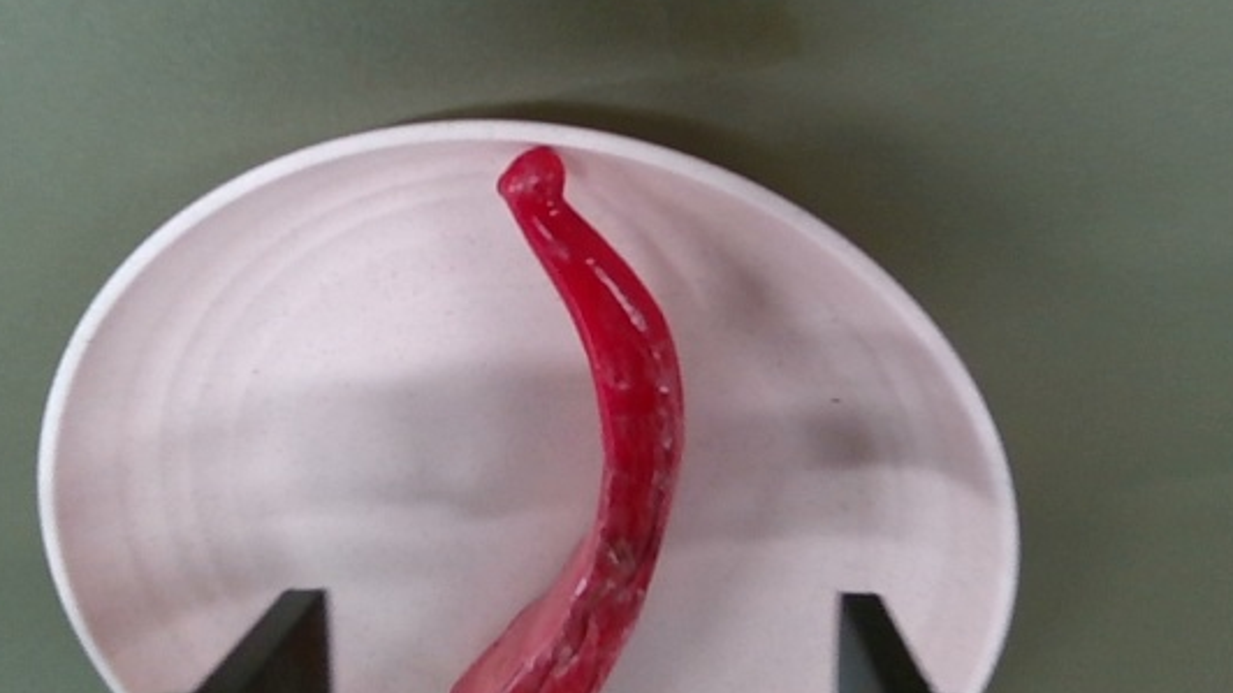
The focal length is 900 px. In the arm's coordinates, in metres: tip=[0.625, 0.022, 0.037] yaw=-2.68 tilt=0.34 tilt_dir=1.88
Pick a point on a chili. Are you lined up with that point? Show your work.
Chili: at (633, 504)
Where the gripper would land: (592, 566)
Offset right in the picture ≈ 0.008 m
Offset up in the picture ≈ 0.014 m
Picture right, in the arm's axes = (cos(yaw), sin(yaw)) = (cos(-2.68), sin(-2.68)) = (-0.895, -0.445)
Picture up, in the arm's axes = (-sin(yaw), cos(yaw)) = (0.445, -0.895)
Move = offset right · picture right + offset up · picture up = 0.008 · (-0.895, -0.445) + 0.014 · (0.445, -0.895) = (-0.001, -0.016) m
New position = tip + move = (0.625, 0.022) + (-0.001, -0.016) = (0.624, 0.006) m
Distance to move = √((-0.001)² + (-0.016)²) = 0.016 m
Lined up (within 0.02 m)? 0.016 < 0.02, so yes
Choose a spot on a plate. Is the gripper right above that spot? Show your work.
Plate: at (244, 409)
Where the gripper would land: (592, 566)
Offset right in the picture ≈ -0.077 m
Offset up in the picture ≈ 0.020 m
Picture right, in the arm's axes = (cos(yaw), sin(yaw)) = (cos(-2.68), sin(-2.68)) = (-0.895, -0.445)
Picture up, in the arm's axes = (-sin(yaw), cos(yaw)) = (0.445, -0.895)
Move = offset right · picture right + offset up · picture up = -0.077 · (-0.895, -0.445) + 0.020 · (0.445, -0.895) = (0.078, 0.016) m
New position = tip + move = (0.625, 0.022) + (0.078, 0.016) = (0.703, 0.038) m
Distance to move = √(0.078² + 0.016²) = 0.080 m
Lined up (within 0.02 m)? 0.080 ≥ 0.02, so no
